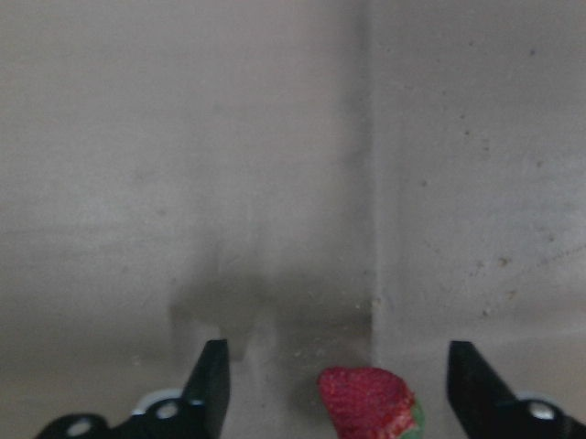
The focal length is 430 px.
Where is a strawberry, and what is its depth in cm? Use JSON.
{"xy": [371, 404], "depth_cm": 14.7}
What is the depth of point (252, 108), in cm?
14.3
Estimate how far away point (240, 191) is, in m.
0.148
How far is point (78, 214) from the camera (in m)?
0.142
